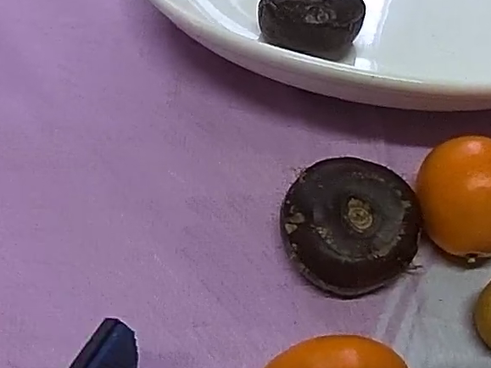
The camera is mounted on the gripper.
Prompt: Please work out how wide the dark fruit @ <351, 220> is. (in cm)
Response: Roughly 4.2 cm

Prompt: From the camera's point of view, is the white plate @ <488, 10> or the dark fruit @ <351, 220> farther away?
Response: The white plate

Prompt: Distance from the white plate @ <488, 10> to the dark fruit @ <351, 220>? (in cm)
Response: Roughly 16.7 cm

